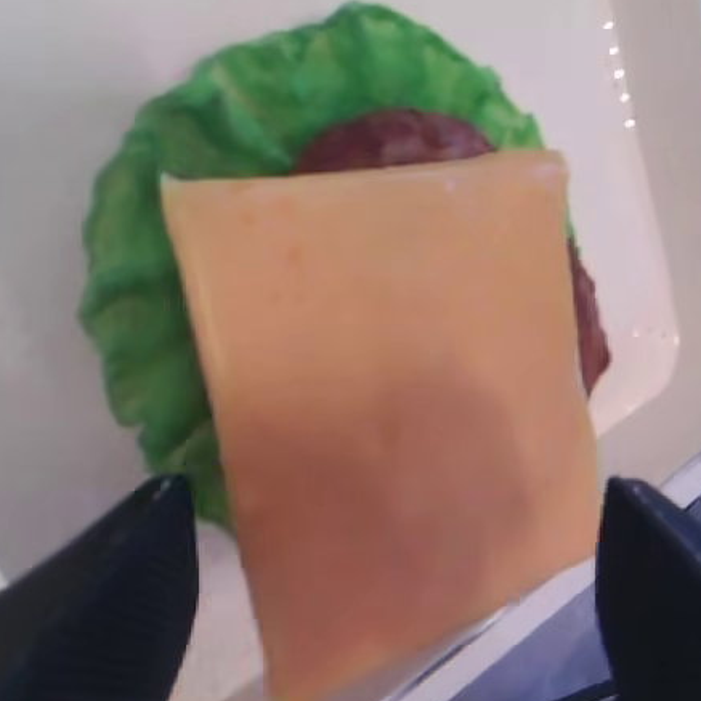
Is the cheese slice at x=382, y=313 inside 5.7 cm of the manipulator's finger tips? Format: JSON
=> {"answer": true}
